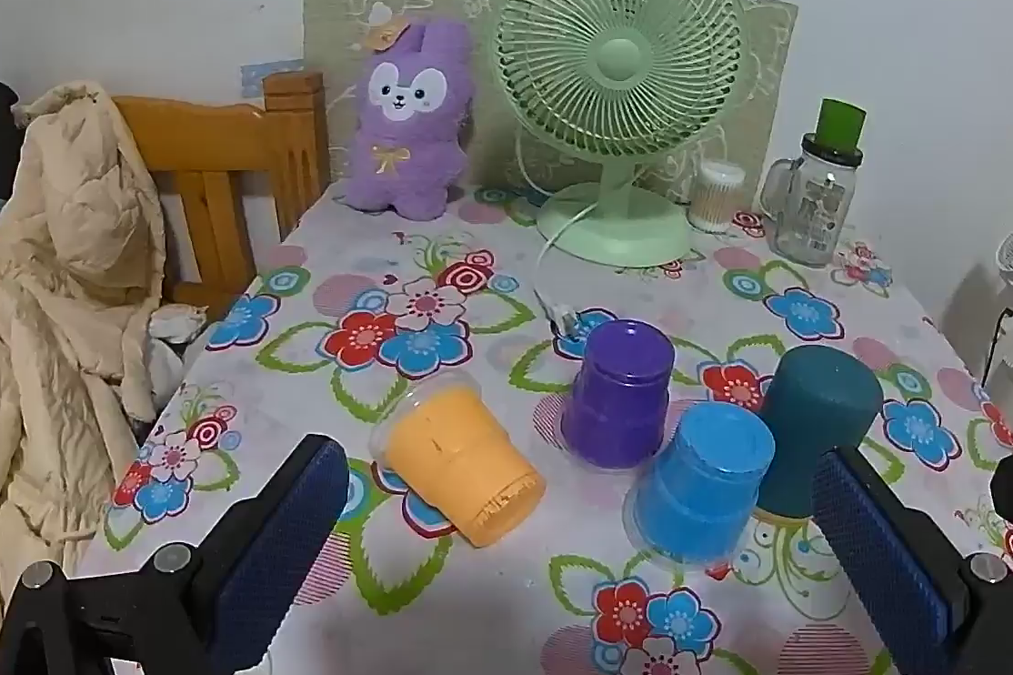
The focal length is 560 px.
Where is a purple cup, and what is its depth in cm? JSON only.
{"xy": [612, 422], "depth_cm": 32.0}
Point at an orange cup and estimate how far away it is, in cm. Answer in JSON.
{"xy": [440, 438], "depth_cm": 27.6}
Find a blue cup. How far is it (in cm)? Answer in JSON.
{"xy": [693, 500], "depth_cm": 26.4}
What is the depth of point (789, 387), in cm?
27.9
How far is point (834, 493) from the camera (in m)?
0.098
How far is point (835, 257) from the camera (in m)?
0.639
